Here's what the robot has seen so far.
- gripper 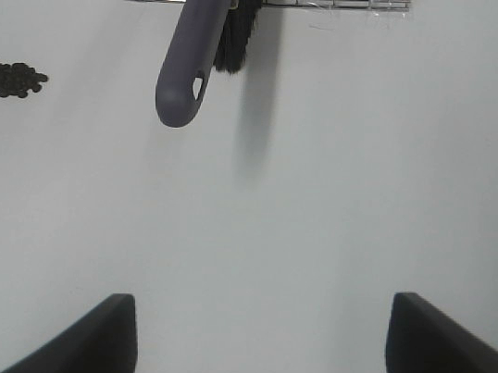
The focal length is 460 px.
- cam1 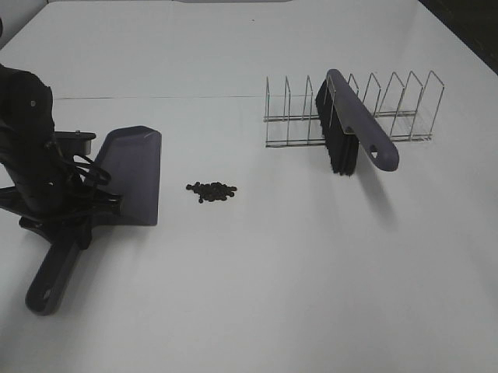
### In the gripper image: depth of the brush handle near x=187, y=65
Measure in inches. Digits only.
11.9

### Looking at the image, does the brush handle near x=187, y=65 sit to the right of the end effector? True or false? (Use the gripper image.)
false

